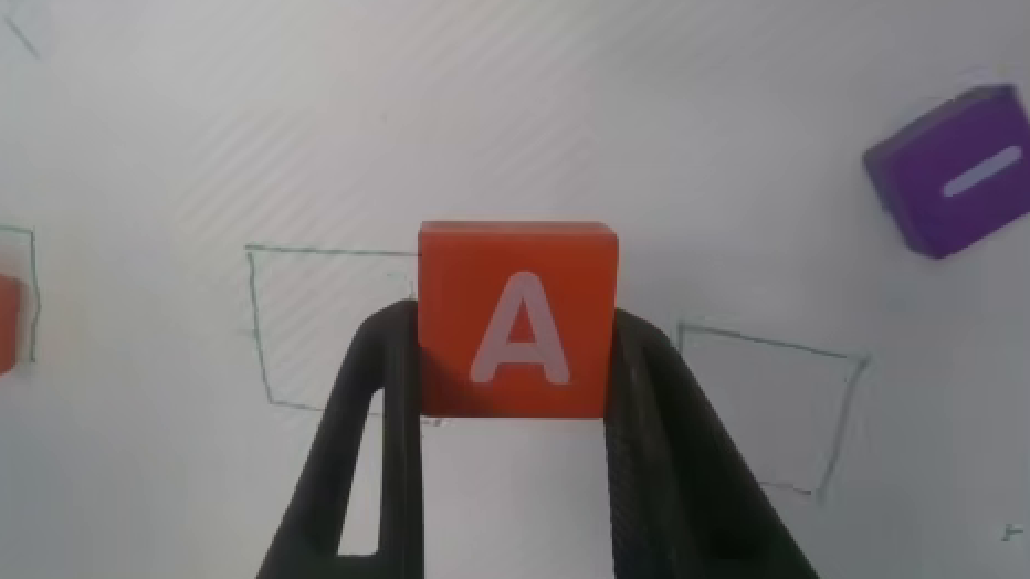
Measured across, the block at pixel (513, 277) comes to 3.1cm.
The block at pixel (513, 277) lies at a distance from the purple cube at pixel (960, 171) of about 12.6cm.
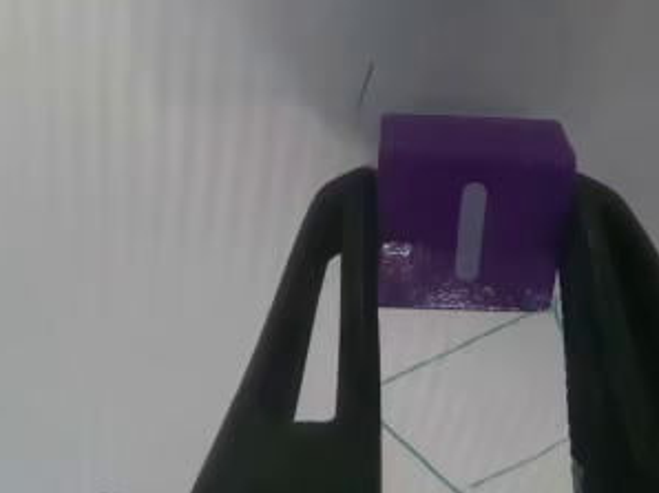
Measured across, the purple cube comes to 3.0cm.
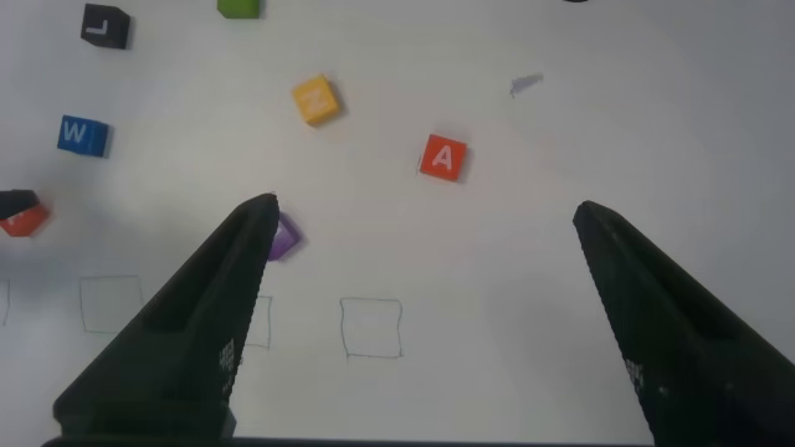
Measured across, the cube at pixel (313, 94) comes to 2.9cm.
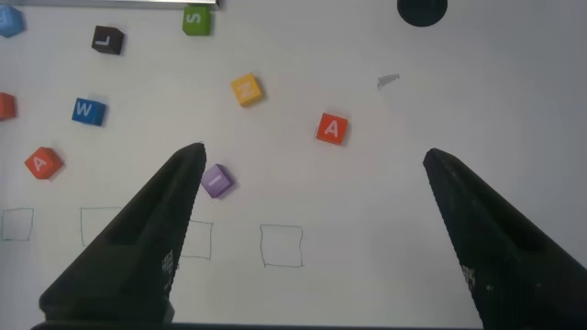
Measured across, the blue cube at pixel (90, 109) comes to 3.4cm.
